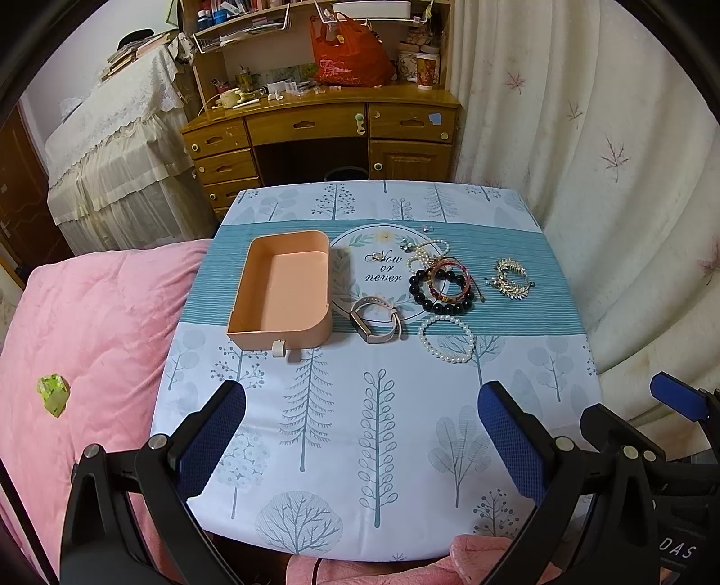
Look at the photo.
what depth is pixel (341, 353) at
The camera is 35.1 centimeters from pixel (341, 353).
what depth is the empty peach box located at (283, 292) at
The camera is 40.7 centimeters from the empty peach box located at (283, 292).
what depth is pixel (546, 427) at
The camera is 27.2 centimeters from pixel (546, 427).
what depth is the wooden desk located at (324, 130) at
The camera is 92.3 centimeters from the wooden desk located at (324, 130).
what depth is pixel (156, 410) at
The camera is 30.6 centimeters from pixel (156, 410).
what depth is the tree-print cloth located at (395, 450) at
The camera is 28.1 centimeters from the tree-print cloth located at (395, 450).
